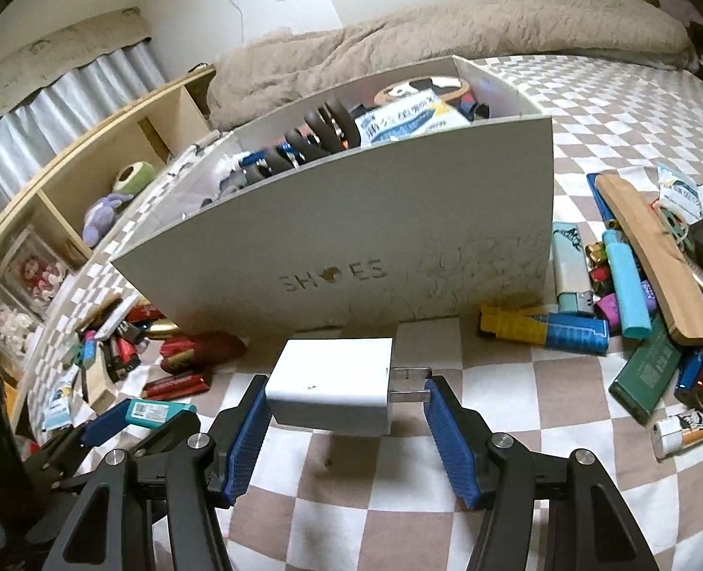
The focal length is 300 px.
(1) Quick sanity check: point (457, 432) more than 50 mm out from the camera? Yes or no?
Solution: yes
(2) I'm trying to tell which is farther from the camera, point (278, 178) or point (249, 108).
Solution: point (249, 108)
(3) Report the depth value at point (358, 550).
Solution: 96 mm
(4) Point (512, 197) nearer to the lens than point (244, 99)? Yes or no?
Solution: yes
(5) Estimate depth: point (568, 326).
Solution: 129 mm
